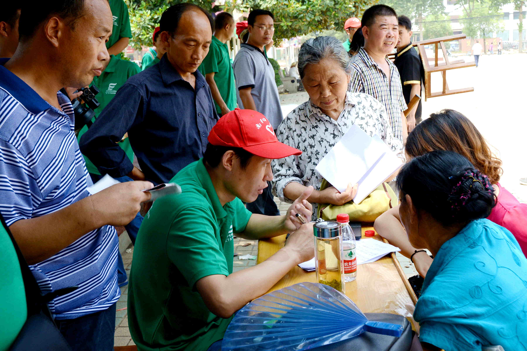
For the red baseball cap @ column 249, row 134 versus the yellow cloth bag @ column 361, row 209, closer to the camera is the red baseball cap.
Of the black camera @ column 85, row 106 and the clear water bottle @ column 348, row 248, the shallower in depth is the clear water bottle.
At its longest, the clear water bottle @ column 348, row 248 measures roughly 0.2 metres.
